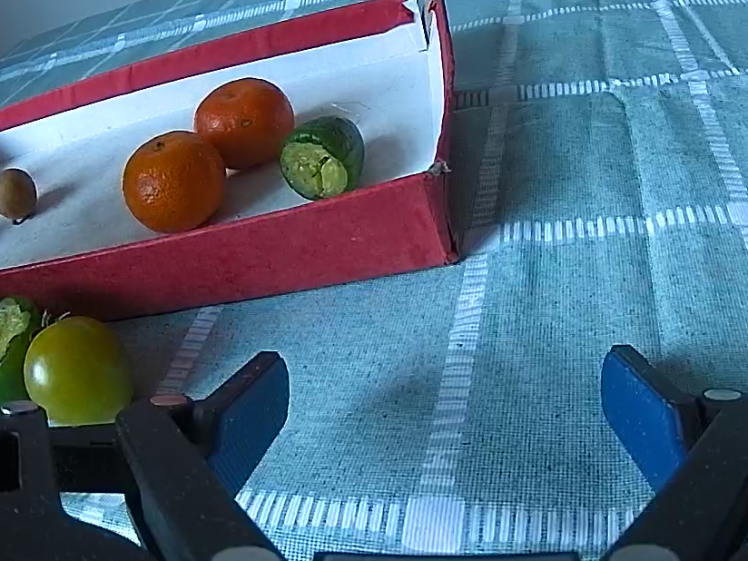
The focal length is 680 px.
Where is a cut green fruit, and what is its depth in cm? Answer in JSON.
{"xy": [319, 156], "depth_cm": 25.0}
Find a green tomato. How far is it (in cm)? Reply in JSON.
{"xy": [77, 369], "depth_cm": 16.9}
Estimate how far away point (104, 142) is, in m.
0.356
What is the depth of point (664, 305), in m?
0.182
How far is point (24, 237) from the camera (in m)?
0.286
